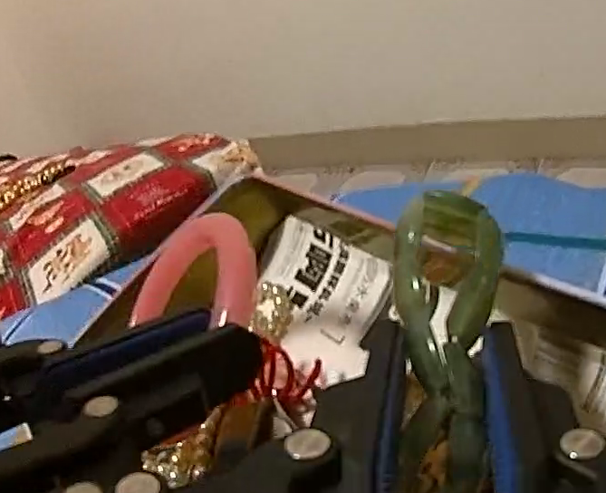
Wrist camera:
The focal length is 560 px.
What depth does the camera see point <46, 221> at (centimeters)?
It's roughly 51.7 centimeters from the lens.
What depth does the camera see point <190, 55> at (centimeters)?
It's roughly 163.9 centimeters from the lens.
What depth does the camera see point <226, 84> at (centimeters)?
It's roughly 164.8 centimeters from the lens.
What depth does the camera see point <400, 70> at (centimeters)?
It's roughly 130.5 centimeters from the lens.
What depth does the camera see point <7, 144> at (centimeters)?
It's roughly 217.6 centimeters from the lens.
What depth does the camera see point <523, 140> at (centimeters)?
It's roughly 126.5 centimeters from the lens.
